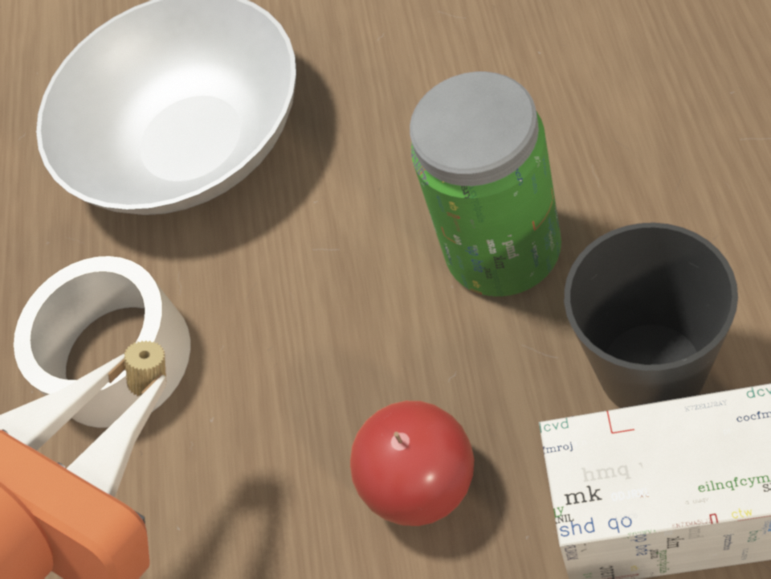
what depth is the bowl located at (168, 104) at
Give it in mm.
816 mm
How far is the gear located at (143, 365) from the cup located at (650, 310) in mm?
287 mm
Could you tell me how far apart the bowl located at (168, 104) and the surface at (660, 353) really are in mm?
406 mm
